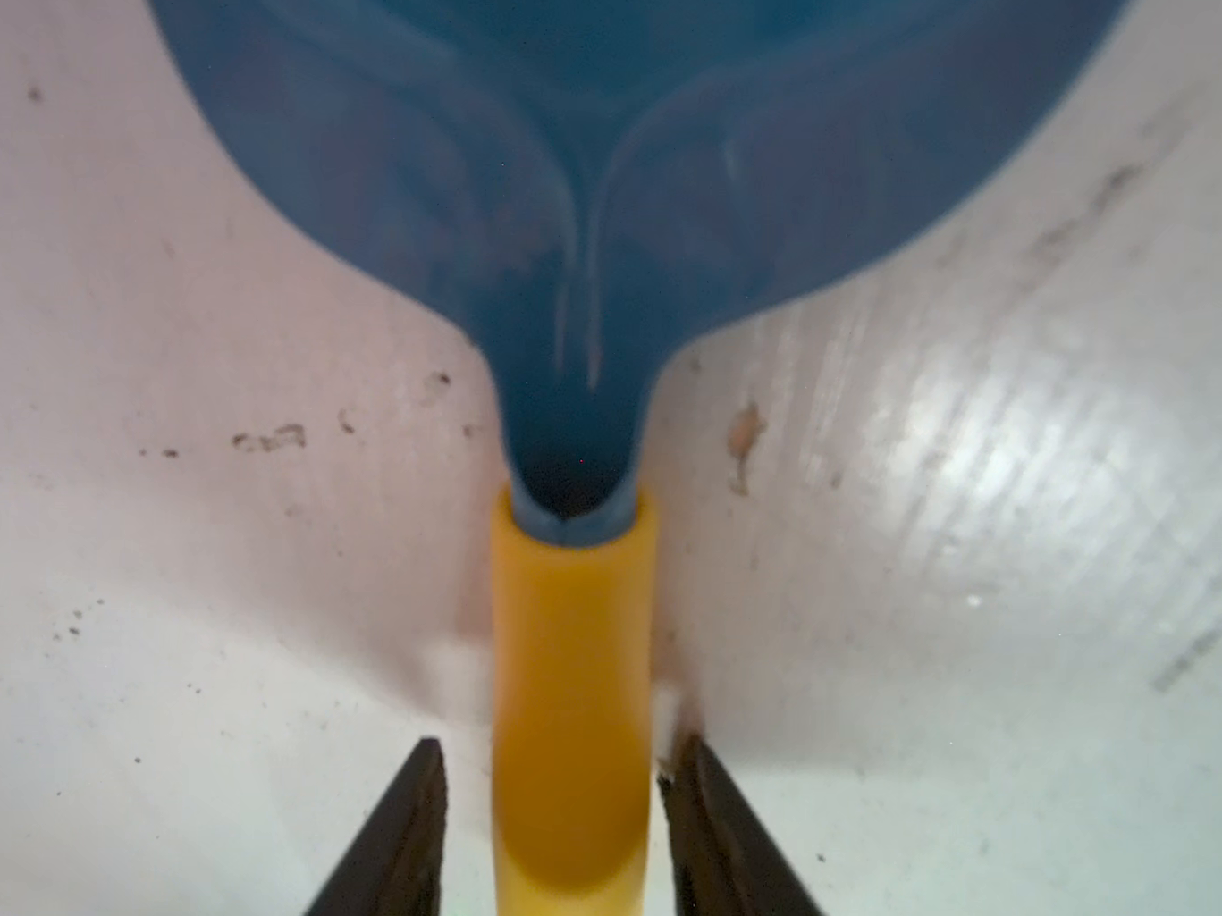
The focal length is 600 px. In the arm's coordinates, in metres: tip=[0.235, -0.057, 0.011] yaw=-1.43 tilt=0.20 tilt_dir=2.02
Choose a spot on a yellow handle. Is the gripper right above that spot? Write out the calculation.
Yellow handle: pixel (593, 835)
Going straight down, the gripper lands at: (556, 777)
Error right in the image ≈ 0.008 m
Error up in the image ≈ 0.011 m, after correcting for the viewing angle (in raw pixels, the point is below the landing spot)
Image right, in the arm's axes = (cos(yaw), sin(yaw)) = (cos(-1.43), sin(-1.43)) = (0.140, -0.990)
Image up, in the arm's axes = (-sin(yaw), cos(yaw)) = (0.990, 0.140)
Move = error right * image right + error up * image up = 0.008 * (0.140, -0.990) + 0.011 * (0.990, 0.140) = (0.012, -0.006) m
Target = tip + move = (0.235, -0.057) + (0.012, -0.006) = (0.247, -0.063) m
Length of the move = sqrt(0.012^2 + (-0.006)^2) = 0.013 m
Lined up (within 0.02 m)? 0.013 < 0.02, so yes
